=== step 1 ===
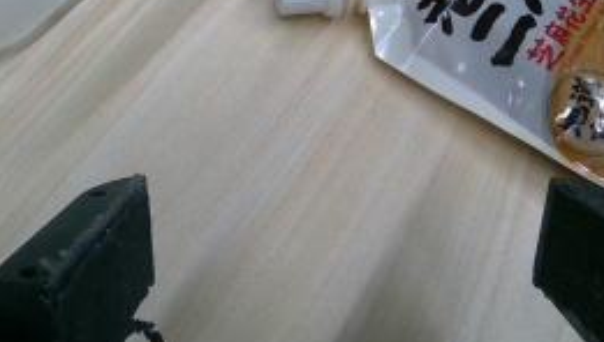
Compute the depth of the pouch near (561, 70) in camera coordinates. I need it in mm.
140
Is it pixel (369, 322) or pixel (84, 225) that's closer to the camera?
pixel (84, 225)
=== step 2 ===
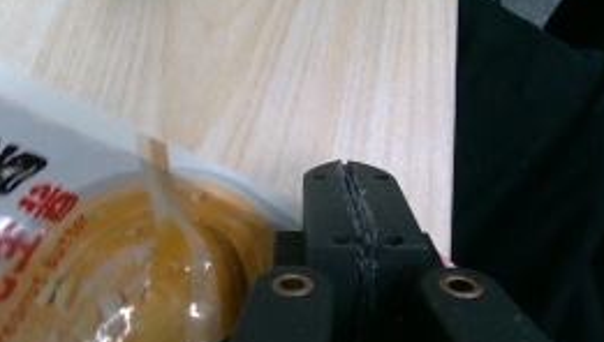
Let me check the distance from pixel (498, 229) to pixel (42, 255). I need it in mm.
170
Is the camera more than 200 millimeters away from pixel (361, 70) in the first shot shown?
No.
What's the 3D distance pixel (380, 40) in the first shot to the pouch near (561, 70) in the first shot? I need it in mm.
52
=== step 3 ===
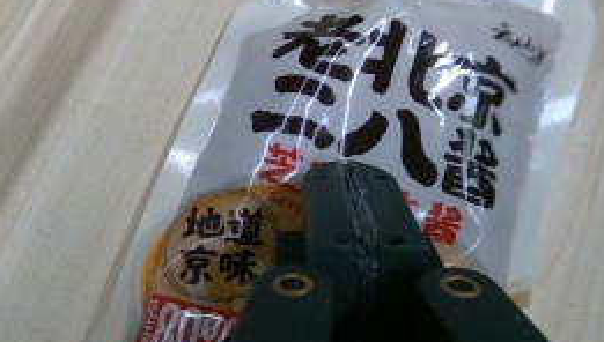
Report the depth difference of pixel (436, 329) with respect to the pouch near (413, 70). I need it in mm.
-50
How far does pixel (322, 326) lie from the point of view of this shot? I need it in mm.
62
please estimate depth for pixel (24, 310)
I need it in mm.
104
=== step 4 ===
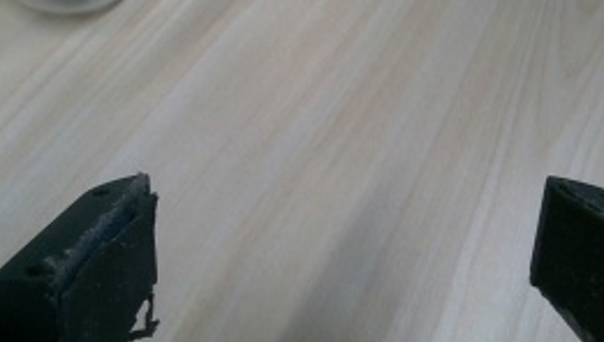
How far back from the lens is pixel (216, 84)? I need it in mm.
167
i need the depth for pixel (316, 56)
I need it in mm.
181
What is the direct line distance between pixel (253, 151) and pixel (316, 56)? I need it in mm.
46
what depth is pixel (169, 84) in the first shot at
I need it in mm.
144
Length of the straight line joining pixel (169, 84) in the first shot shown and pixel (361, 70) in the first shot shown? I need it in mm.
58
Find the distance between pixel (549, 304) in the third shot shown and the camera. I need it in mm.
123
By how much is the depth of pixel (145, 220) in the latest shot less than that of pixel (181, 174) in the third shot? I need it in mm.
27
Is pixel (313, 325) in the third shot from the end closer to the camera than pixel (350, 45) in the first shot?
Yes.
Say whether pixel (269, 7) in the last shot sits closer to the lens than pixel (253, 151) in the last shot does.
No.
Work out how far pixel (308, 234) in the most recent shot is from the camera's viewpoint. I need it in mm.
149
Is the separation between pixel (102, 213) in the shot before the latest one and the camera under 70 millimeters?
No.
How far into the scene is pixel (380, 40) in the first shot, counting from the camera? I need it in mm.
154
